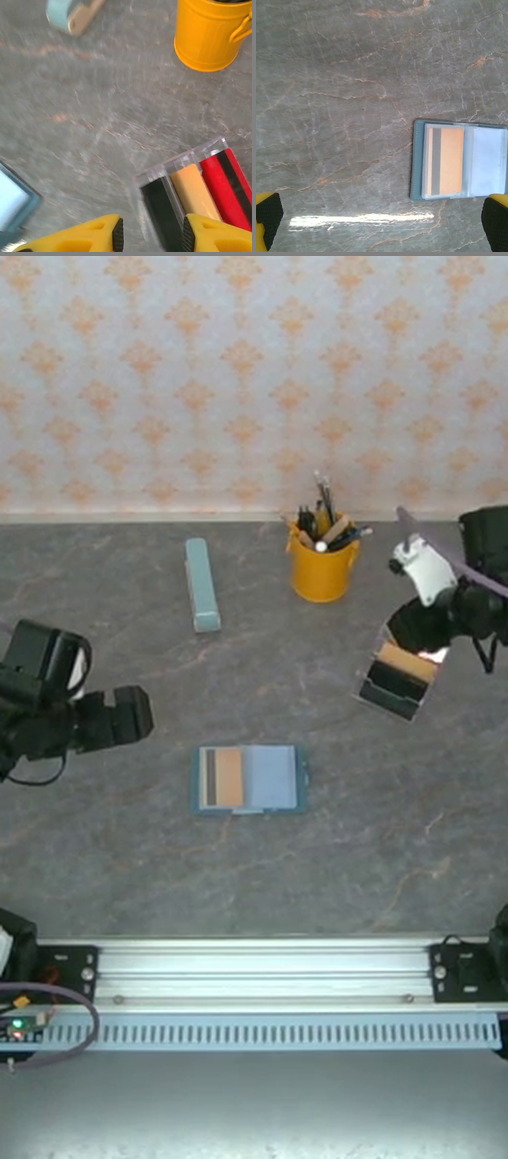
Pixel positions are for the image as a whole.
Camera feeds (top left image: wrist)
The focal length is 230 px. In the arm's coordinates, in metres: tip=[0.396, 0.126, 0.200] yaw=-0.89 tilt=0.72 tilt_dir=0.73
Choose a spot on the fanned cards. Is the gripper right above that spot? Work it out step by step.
Fanned cards: pixel (197, 190)
Going straight down, the gripper lands at: (159, 210)
Offset right in the picture: about 0.039 m
Offset up in the picture: about 0.019 m
Picture right, in the arm's axes = (cos(yaw), sin(yaw)) = (cos(-0.89), sin(-0.89)) = (0.629, -0.777)
Picture up, in the arm's axes = (-sin(yaw), cos(yaw)) = (0.777, 0.629)
Move = offset right * picture right + offset up * picture up = 0.039 * (0.629, -0.777) + 0.019 * (0.777, 0.629) = (0.039, -0.018) m
New position = tip + move = (0.396, 0.126) + (0.039, -0.018) = (0.435, 0.108) m
Distance to move = sqrt(0.039^2 + (-0.018)^2) = 0.043 m
Lined up (within 0.02 m)? 0.043 >= 0.02, so no
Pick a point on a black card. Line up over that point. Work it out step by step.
Black card: pixel (162, 219)
Going straight down, the gripper lands at: (159, 210)
Offset right in the picture: about 0.003 m
Offset up in the picture: about -0.009 m
Picture right, in the arm's axes = (cos(yaw), sin(yaw)) = (cos(-0.89), sin(-0.89)) = (0.629, -0.777)
Picture up, in the arm's axes = (-sin(yaw), cos(yaw)) = (0.777, 0.629)
Move = offset right * picture right + offset up * picture up = 0.003 * (0.629, -0.777) + (-0.009) * (0.777, 0.629) = (-0.005, -0.008) m
New position = tip + move = (0.396, 0.126) + (-0.005, -0.008) = (0.391, 0.118) m
Distance to move = sqrt((-0.005)^2 + (-0.008)^2) = 0.009 m
Lined up to begin with (within 0.02 m)? 0.009 < 0.02, so yes
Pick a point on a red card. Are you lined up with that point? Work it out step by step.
Red card: pixel (232, 190)
Going straight down, the gripper lands at: (159, 210)
Offset right in the picture: about 0.071 m
Offset up in the picture: about 0.018 m
Picture right, in the arm's axes = (cos(yaw), sin(yaw)) = (cos(-0.89), sin(-0.89)) = (0.629, -0.777)
Picture up, in the arm's axes = (-sin(yaw), cos(yaw)) = (0.777, 0.629)
Move = offset right * picture right + offset up * picture up = 0.071 * (0.629, -0.777) + 0.018 * (0.777, 0.629) = (0.059, -0.044) m
New position = tip + move = (0.396, 0.126) + (0.059, -0.044) = (0.455, 0.082) m
Distance to move = sqrt(0.059^2 + (-0.044)^2) = 0.074 m
Lined up (within 0.02 m)? 0.074 >= 0.02, so no
